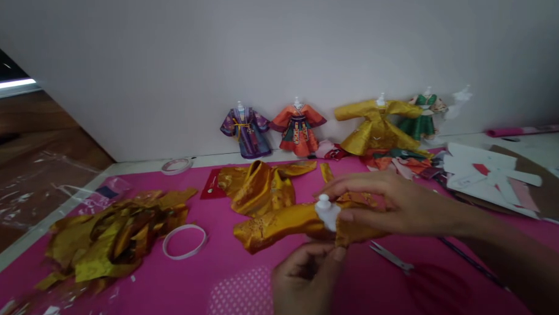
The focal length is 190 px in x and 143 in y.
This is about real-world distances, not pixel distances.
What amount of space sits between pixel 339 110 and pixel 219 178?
0.454 m

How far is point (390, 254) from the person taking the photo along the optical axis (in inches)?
14.87

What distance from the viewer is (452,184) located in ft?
1.519

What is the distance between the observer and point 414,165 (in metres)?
0.526

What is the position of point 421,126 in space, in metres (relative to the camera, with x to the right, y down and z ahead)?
(0.459, -0.134, 0.580)

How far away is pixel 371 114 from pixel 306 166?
0.281 metres

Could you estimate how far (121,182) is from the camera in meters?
0.600

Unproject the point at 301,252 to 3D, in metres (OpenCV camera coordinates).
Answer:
(0.023, 0.129, 0.223)

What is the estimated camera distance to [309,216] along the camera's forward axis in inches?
8.61

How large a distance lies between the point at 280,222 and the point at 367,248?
26.4 centimetres

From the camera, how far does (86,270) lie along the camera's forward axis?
0.390 m

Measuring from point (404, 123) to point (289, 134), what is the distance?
398 millimetres

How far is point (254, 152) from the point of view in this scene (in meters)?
0.655

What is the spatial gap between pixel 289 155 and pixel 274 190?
0.787 ft

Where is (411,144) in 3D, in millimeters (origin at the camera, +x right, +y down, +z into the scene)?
(388, -51, 541)

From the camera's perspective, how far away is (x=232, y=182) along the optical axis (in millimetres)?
589

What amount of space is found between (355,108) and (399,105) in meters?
0.124

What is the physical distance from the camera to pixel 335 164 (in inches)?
23.52
